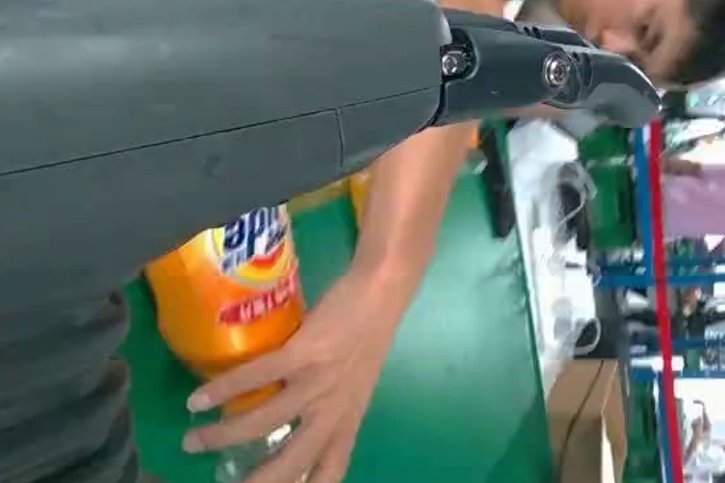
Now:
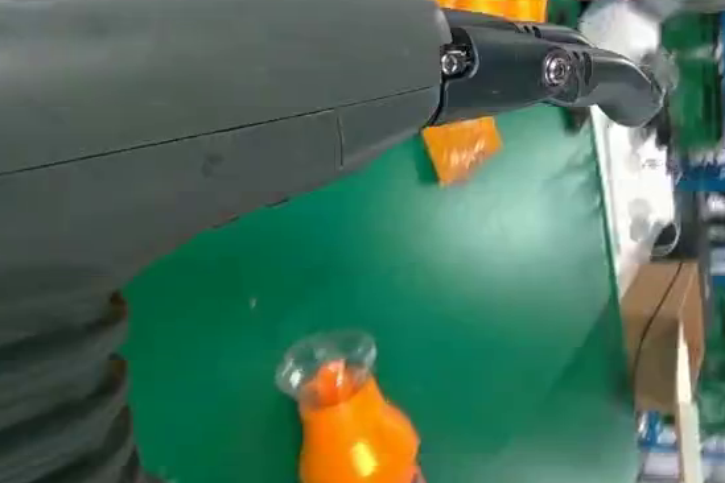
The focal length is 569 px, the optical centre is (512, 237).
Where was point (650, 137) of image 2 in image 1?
[570, 241]
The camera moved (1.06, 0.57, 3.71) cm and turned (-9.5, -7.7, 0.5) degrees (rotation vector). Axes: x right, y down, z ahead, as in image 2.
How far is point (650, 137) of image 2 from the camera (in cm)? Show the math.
In image 1: (570, 241)
Lens distortion: small
Without the rotation = (570, 241) rotated by (9.5, 7.7, -0.5) degrees = (650, 144)
Shift in y = 144 − 137 = 7 px, too small to triangulate
Estimated depth ≈ 96.2 cm
